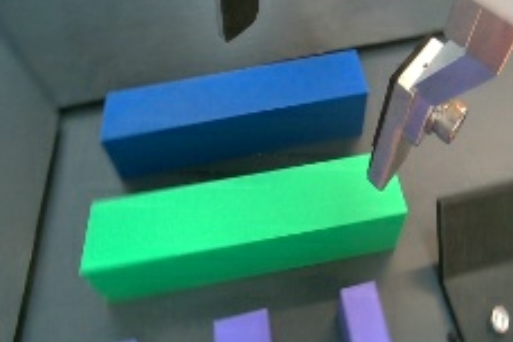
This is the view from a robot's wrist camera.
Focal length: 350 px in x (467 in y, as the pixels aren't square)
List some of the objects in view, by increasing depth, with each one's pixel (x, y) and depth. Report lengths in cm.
1. green rectangular block: [307, 214]; 21.8 cm
2. blue rectangular block: [309, 100]; 26.1 cm

